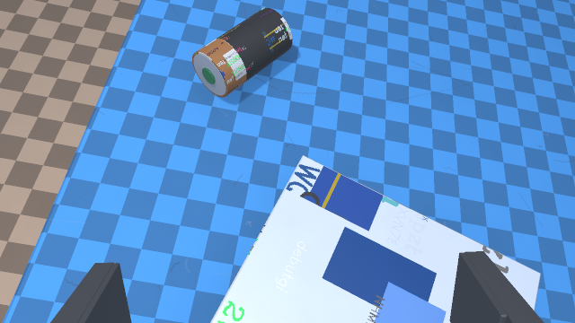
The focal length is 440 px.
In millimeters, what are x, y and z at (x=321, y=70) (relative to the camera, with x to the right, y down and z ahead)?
(24, -65, 314)

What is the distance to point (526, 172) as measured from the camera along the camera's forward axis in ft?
0.973

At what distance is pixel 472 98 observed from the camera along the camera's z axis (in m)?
0.322

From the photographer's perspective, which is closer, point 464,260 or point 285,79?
point 464,260

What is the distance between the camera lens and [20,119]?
0.942 meters

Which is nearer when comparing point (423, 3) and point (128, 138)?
point (128, 138)

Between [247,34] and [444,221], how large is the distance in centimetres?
16.9

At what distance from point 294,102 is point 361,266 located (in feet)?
0.402

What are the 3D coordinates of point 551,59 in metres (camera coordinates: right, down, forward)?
(0.213, -0.082, 0.354)

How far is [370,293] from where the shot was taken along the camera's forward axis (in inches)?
8.68

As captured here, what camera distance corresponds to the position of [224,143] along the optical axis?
0.274 meters

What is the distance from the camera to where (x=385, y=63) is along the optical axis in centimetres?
32.6

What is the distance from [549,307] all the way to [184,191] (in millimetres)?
222

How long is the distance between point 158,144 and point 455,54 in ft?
0.768

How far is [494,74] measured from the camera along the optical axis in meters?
0.336

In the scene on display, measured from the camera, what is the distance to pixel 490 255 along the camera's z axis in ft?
0.788

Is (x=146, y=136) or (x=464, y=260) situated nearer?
(x=464, y=260)
